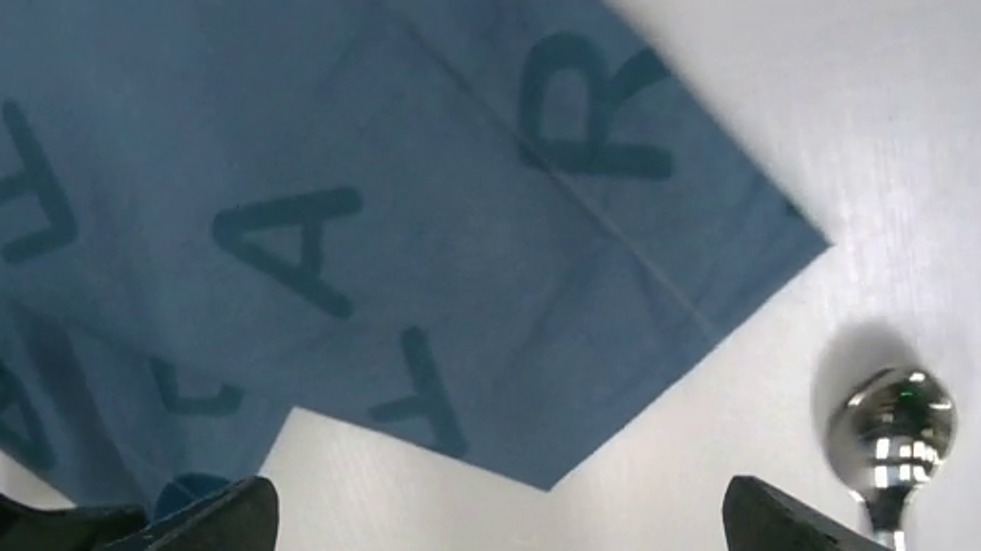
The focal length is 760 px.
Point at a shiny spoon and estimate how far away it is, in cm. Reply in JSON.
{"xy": [891, 434], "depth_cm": 26.5}
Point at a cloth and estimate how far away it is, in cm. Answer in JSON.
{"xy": [347, 166], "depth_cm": 28.2}
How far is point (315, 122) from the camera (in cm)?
27.9
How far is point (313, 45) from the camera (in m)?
0.270
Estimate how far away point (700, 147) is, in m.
0.255
